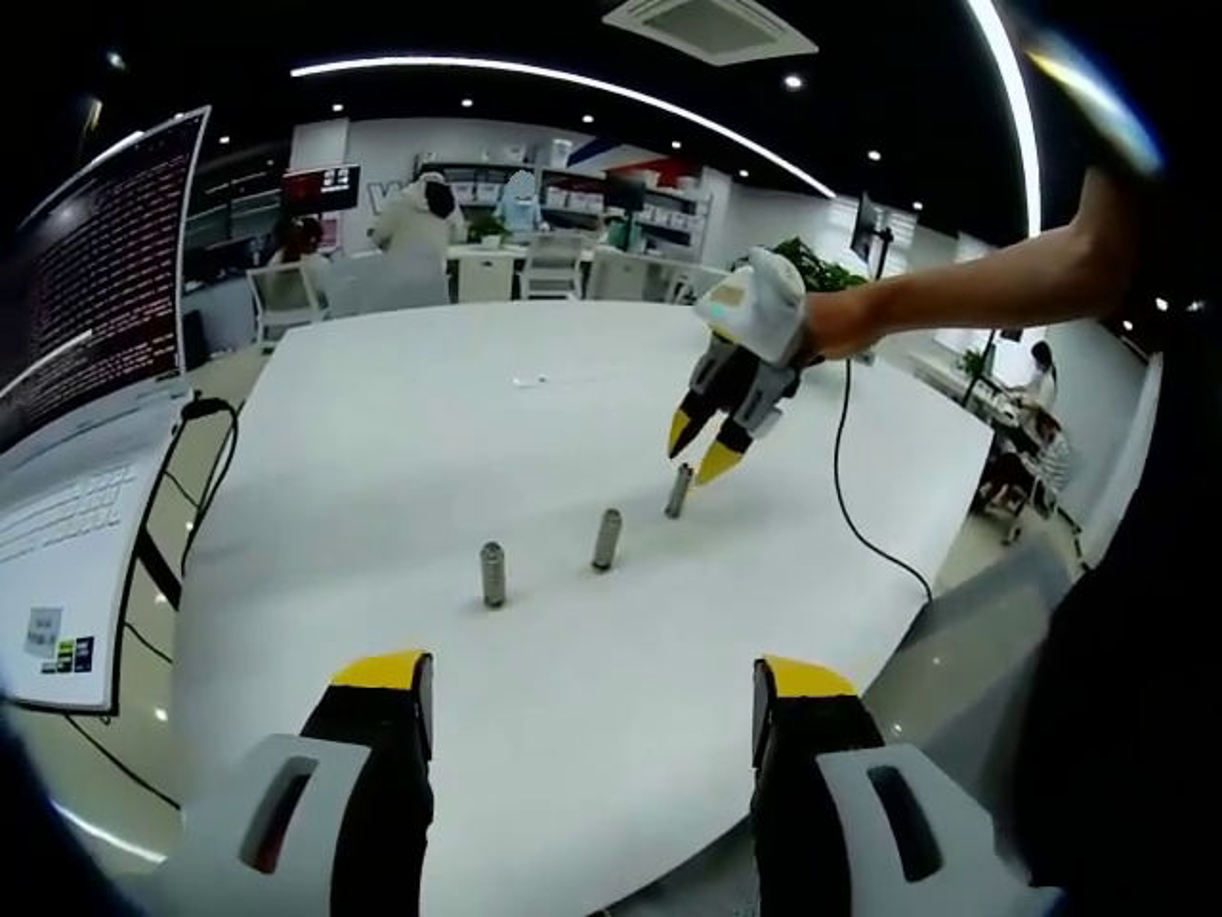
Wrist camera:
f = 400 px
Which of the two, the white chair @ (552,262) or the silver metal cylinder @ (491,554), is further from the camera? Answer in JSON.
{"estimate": "white chair"}

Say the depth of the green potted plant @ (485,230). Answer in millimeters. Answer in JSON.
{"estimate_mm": 3078}

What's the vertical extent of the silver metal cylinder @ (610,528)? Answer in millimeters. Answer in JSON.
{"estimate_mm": 55}

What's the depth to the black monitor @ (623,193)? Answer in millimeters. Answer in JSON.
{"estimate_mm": 3618}

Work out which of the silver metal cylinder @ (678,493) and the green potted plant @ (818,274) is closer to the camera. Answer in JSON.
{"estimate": "silver metal cylinder"}

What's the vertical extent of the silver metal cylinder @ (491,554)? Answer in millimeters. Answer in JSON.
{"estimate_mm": 56}

